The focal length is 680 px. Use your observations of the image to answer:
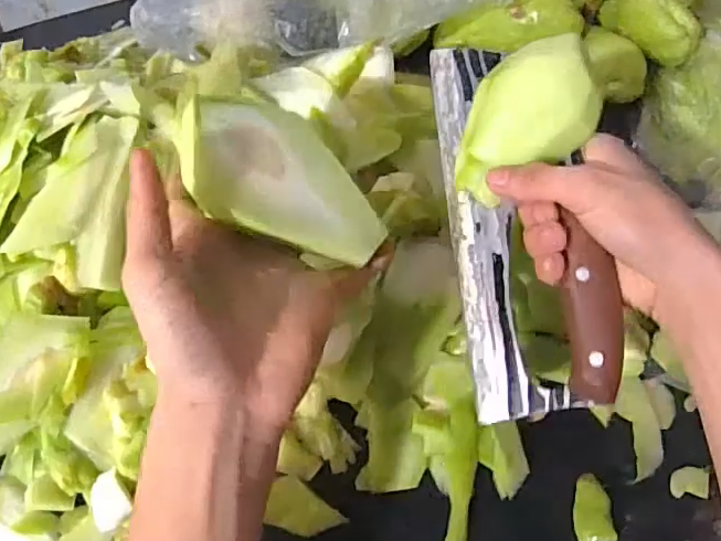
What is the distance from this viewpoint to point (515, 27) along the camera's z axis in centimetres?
55.1

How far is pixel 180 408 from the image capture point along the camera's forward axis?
26.6 centimetres

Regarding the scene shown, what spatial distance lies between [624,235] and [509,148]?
0.079 meters

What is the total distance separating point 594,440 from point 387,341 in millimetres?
143

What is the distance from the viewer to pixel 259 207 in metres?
0.315

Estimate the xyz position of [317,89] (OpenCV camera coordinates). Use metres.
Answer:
(-0.026, -0.122, 0.446)

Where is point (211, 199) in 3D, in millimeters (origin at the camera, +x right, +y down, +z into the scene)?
(-68, -34, 310)

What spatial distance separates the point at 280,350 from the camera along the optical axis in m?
0.287

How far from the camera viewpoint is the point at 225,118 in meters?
0.327

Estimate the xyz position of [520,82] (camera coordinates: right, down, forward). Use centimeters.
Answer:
(8.9, -10.4, 35.4)

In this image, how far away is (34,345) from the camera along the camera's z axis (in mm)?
347

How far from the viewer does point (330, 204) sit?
336 millimetres

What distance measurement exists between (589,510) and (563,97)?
23.1 cm

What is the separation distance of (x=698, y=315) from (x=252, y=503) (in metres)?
0.235

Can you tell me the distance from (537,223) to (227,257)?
16.0cm

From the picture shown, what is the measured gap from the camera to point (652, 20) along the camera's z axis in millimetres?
533

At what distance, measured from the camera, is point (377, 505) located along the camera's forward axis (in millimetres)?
366
